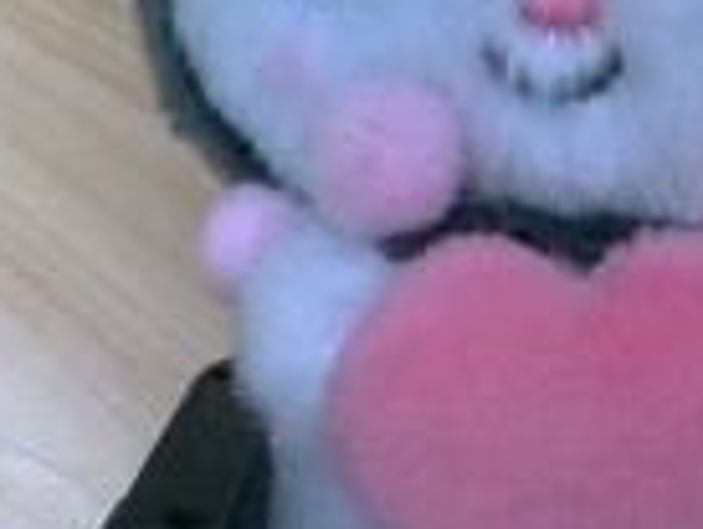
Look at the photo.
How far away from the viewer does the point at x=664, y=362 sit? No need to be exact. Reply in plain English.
The z-distance from the camera to the point at x=664, y=362 is 6 centimeters.
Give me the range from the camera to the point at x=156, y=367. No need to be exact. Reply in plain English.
The z-distance from the camera to the point at x=156, y=367 is 18 centimeters.
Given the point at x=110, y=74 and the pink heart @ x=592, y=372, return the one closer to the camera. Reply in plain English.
Between the point at x=110, y=74 and the pink heart @ x=592, y=372, the lens is nearest to the pink heart @ x=592, y=372.
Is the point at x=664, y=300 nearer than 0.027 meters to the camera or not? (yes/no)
No
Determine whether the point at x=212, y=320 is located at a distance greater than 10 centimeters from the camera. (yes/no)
Yes
